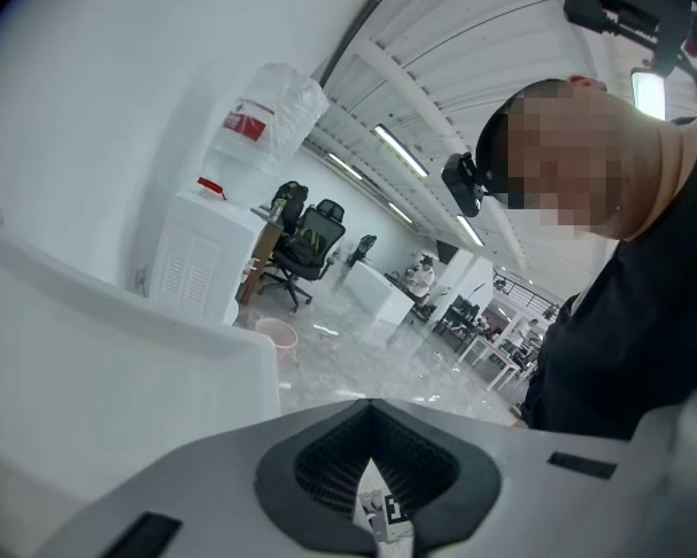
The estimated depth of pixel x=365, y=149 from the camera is 14.3 ft.
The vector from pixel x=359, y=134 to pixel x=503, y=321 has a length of 18.0 ft.
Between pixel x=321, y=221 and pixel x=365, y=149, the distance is 10.2 ft.
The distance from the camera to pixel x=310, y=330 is 5.9 ft.
